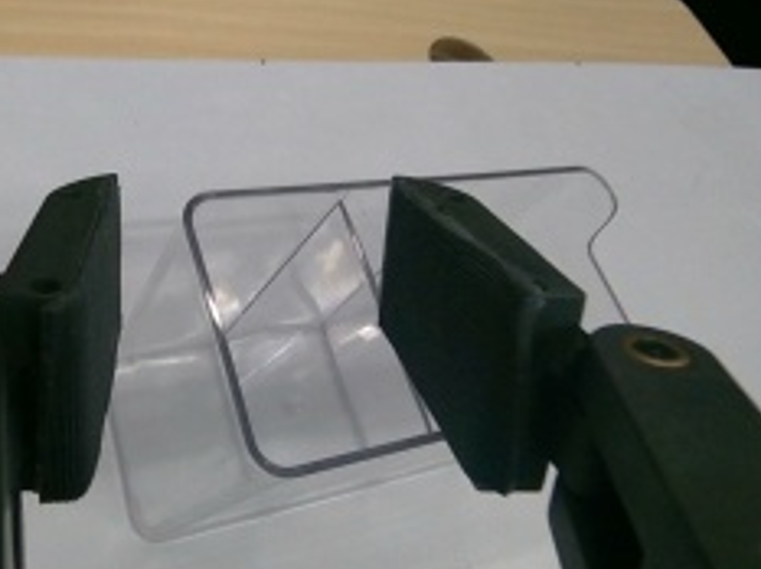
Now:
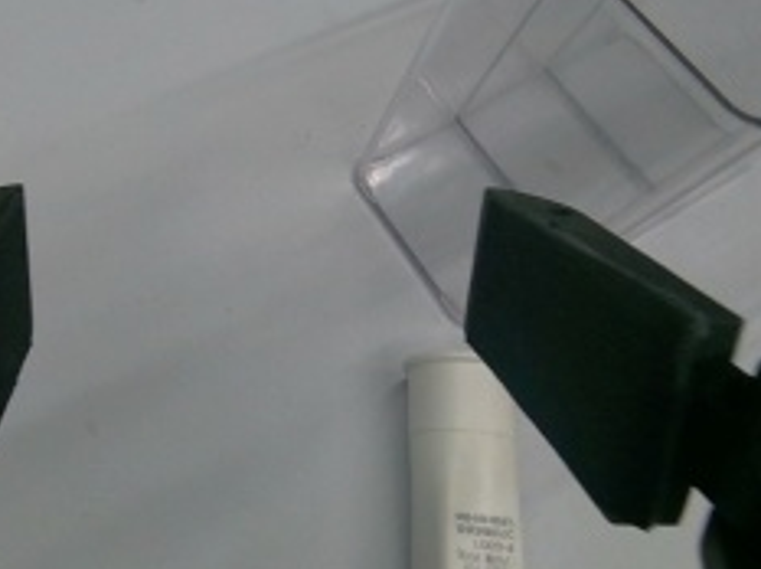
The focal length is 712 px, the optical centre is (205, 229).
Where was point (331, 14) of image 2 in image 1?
[316, 356]
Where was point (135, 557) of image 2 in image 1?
out of view
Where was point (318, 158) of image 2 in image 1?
[265, 506]
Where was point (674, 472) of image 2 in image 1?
on the gripper
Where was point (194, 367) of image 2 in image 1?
out of view
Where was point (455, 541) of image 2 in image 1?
out of view
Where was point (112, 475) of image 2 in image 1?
out of view
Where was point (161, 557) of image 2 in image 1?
out of view
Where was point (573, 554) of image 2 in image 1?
out of view
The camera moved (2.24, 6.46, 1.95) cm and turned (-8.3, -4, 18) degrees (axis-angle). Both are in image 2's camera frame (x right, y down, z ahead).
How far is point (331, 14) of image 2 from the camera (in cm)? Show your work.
Match in image 1: (316, 356)
Lens distortion: small
Corrected for the turn = (316, 356) rotated by (8.3, 4, -18) degrees = (383, 206)
Disparity in y = 206 - 14 = 192 px
Pixels from centre = 206 - 229 = -23 px
Depth = (focal length * move down - pixels from centre * move ahead) / disparity = (712 * 6.46 - (-23) * 1.95) / 192 = (4599.52 - (-44.85)) / 192 = 4644.37 / 192 = 24.2 cm
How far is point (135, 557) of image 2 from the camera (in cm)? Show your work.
Match in image 1: out of view, so can't triangulate
Estimated depth ≈ 16.4 cm
